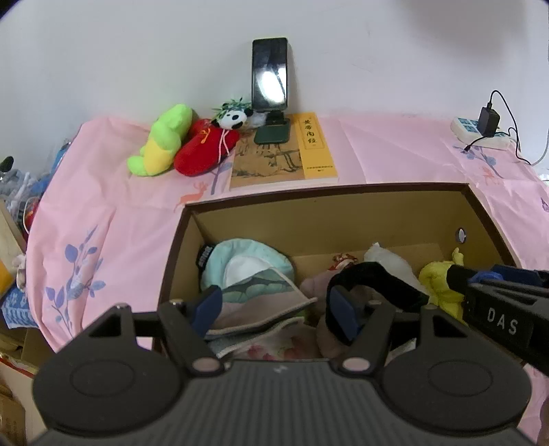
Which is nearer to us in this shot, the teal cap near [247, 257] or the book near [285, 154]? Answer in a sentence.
Of the teal cap near [247, 257] and the book near [285, 154], the lower depth value goes to the teal cap.
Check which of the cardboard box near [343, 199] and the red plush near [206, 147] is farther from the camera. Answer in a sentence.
Between the cardboard box near [343, 199] and the red plush near [206, 147], the one lying at greater depth is the red plush.
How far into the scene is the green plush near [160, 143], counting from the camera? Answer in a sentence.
The green plush near [160, 143] is at a depth of 41.0 centimetres.
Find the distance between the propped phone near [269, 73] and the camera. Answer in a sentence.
The z-distance from the camera to the propped phone near [269, 73] is 43.2 centimetres.
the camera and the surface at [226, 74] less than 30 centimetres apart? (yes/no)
No.
